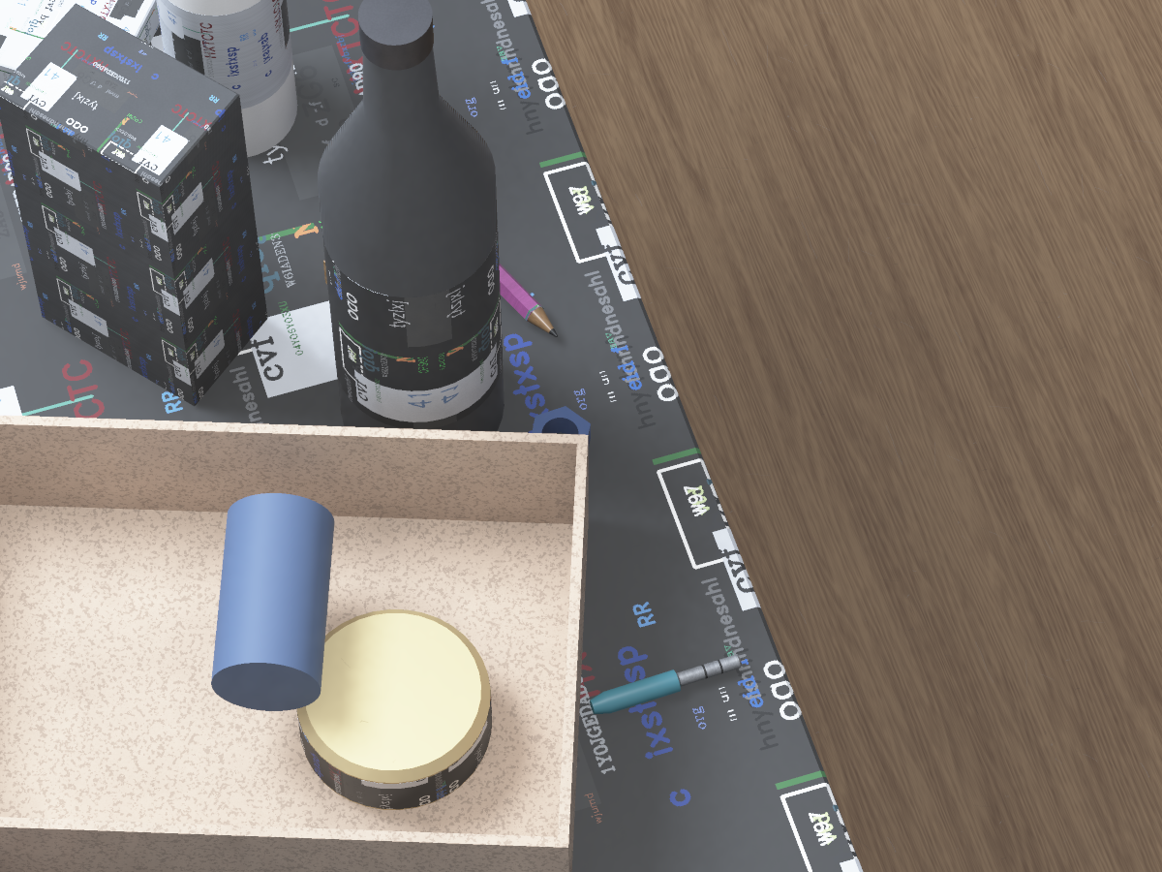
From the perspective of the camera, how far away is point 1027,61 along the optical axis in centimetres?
319.6

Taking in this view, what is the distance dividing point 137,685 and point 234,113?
0.26m

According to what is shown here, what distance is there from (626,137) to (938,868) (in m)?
0.64

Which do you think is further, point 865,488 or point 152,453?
point 865,488

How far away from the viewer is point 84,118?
5.952 ft

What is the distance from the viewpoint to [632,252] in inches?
122.42

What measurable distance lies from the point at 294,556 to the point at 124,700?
0.373 ft

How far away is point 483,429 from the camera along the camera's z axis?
75.84 inches

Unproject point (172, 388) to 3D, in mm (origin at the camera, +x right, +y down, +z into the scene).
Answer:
(-189, -22, 1950)

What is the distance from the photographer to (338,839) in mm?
1757

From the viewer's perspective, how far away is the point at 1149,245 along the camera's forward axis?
3111 mm

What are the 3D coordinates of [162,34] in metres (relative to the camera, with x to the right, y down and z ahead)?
(-0.196, -0.188, 1.973)

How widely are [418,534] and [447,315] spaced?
0.437ft

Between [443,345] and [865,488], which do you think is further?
[865,488]

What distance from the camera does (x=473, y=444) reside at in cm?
185.9

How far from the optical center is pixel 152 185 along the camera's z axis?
1.80m
